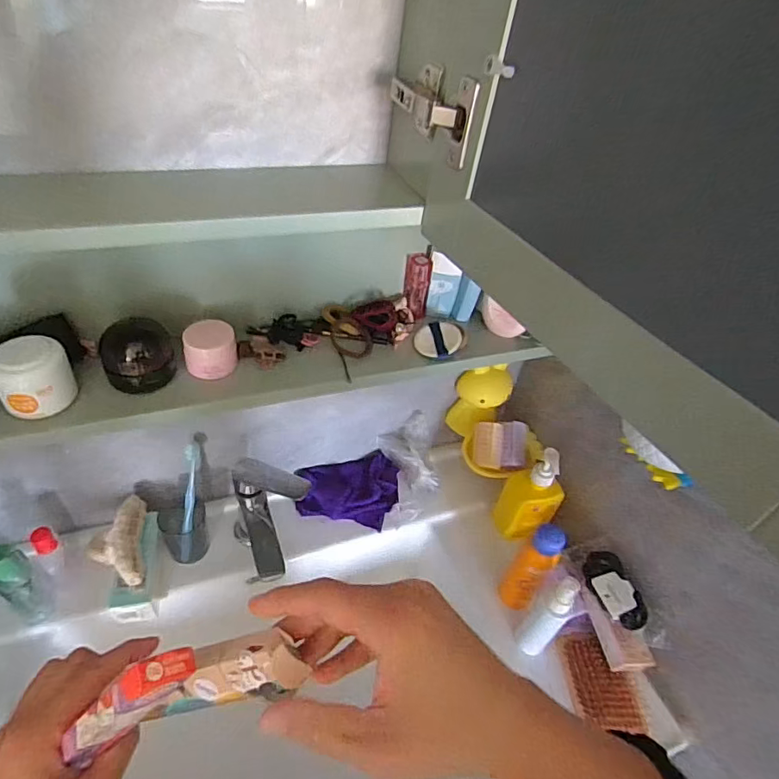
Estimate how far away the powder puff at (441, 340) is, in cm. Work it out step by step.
Edge pixels: (412, 340), (464, 340)
Physical span ≈ 6.0 cm
Apparent span = 464 − 412 = 52 px
Focal length ≈ 490 px
Depth = focal length × physical span ÷ apparent span = 490 × 6.0 ÷ 52 = 56.5 cm
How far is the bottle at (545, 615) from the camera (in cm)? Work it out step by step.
Edge pixels: (578, 581), (518, 649)
Physical span ≈ 11.2 cm
Apparent span = √((578 − 518)² + (649 − 581)²) = 91 px
Depth = focal length × physical span ÷ apparent span = 490 × 11.2 ÷ 91 = 60.3 cm
